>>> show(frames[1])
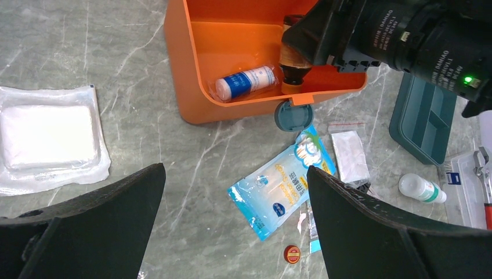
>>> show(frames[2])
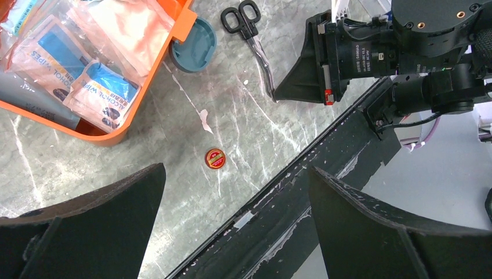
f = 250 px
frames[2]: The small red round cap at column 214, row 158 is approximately 27 millimetres in width.
